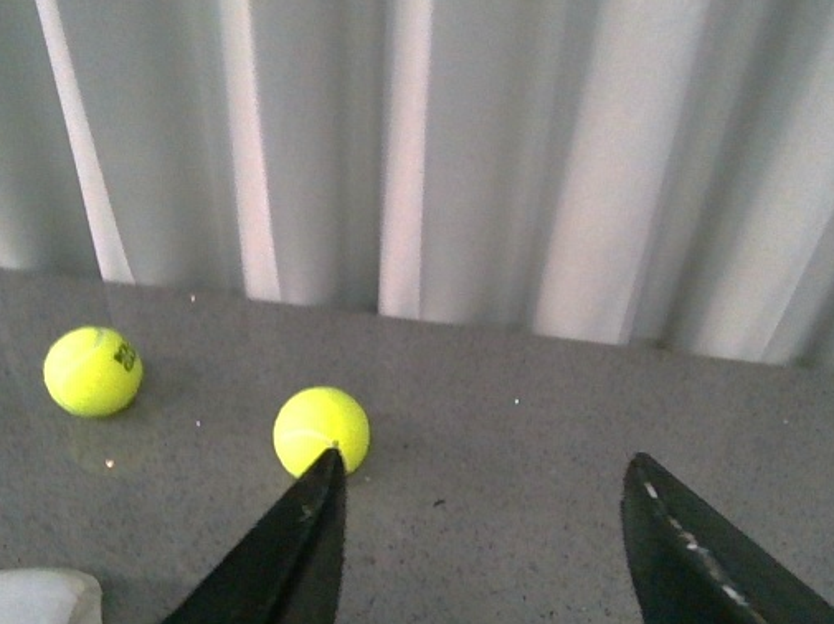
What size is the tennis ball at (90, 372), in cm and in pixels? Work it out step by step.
True size ≈ 6.8 cm
Opposite edges: (59, 404), (125, 339)
Size in pixels = √((125 - 59)² + (404 - 339)²) = 93 px
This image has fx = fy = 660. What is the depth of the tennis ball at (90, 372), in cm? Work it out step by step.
Depth = focal length · true size / size in pixels = 660 · 6.8 / 93 = 48.3 cm
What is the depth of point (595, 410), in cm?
57.8
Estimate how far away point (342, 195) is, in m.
0.628
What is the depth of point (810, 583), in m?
0.440
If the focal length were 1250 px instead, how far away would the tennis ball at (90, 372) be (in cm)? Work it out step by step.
Depth = focal length · true size / size in pixels = 1250 · 6.8 / 93 = 91.4 cm
